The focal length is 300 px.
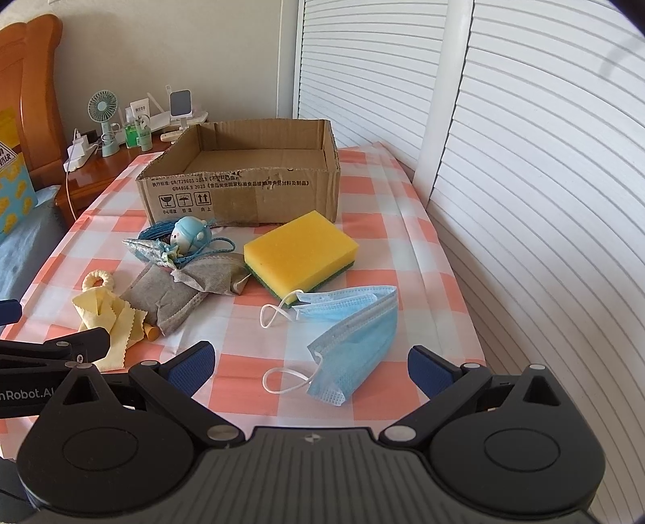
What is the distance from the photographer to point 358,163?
52.3 cm

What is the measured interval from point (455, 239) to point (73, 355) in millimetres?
500

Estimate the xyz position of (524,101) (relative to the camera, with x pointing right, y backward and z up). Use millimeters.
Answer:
(260, -251, 216)

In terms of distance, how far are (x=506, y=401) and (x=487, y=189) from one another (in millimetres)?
390

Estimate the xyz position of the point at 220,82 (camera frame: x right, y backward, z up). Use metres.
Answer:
(-0.332, -0.882, 0.703)

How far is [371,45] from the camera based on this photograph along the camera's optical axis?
1.716ft

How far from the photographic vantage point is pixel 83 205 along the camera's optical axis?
60.1 centimetres

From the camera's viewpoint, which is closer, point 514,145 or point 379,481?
point 379,481

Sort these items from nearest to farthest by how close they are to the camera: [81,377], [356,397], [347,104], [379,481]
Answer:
1. [379,481]
2. [81,377]
3. [356,397]
4. [347,104]

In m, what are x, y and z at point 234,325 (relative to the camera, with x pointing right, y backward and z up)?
(-0.072, -0.270, -0.045)

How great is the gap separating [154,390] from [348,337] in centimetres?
16.7

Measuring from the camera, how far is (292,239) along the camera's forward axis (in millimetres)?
301

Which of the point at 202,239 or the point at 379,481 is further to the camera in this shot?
the point at 202,239

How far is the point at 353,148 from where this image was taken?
59.4 cm

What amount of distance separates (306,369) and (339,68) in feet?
2.577

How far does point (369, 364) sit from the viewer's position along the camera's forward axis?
8.80 inches

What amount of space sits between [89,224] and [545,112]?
64.8 centimetres

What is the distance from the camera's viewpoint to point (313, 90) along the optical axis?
0.862m

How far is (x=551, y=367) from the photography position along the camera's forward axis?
30.2 centimetres

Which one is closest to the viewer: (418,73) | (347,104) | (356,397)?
(356,397)

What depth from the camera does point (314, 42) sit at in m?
0.748

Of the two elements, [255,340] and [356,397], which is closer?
[356,397]

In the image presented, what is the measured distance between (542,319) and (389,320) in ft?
0.851
